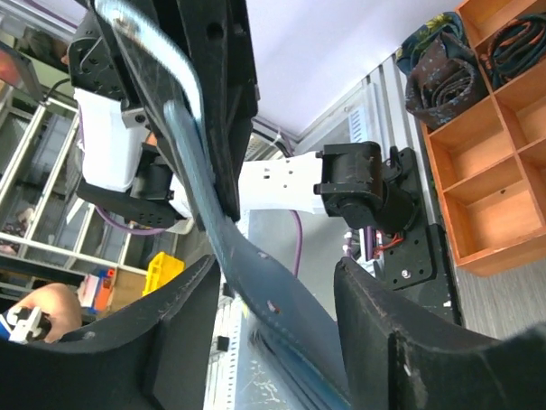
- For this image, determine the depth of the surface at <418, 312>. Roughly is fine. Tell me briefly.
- About 9 cm.
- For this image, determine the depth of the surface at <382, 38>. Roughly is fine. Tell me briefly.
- About 65 cm.
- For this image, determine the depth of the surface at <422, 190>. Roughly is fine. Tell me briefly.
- About 52 cm.
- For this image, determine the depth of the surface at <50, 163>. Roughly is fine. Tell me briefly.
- About 388 cm.
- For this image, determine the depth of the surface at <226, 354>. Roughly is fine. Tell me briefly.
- About 78 cm.
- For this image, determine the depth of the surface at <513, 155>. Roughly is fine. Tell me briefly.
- About 37 cm.
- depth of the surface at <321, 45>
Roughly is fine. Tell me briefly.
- 67 cm.
